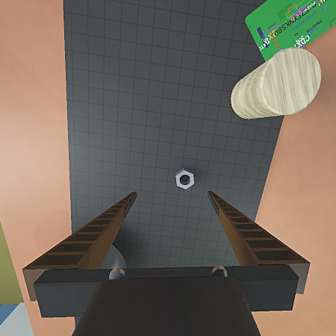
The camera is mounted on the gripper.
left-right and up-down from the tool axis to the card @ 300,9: Right 11.9 centimetres, then up 16.5 centimetres.
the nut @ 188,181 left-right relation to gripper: Right.
